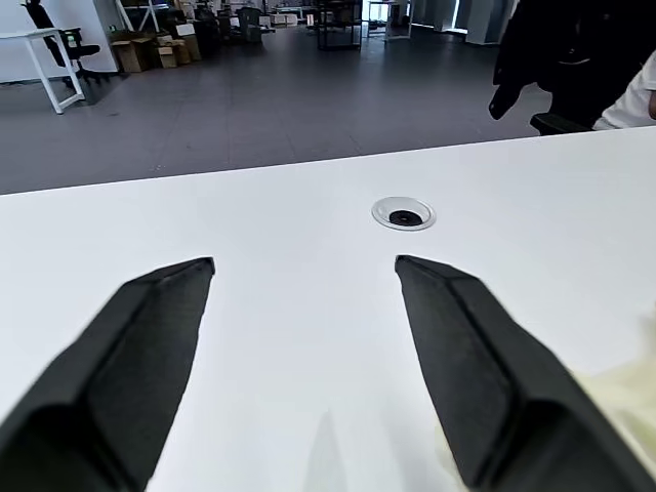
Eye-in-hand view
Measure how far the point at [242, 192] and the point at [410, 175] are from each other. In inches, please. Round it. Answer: It's about 8 inches.
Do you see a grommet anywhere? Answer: Yes.
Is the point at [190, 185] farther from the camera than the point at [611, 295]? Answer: Yes.
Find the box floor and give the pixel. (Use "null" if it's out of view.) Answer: null
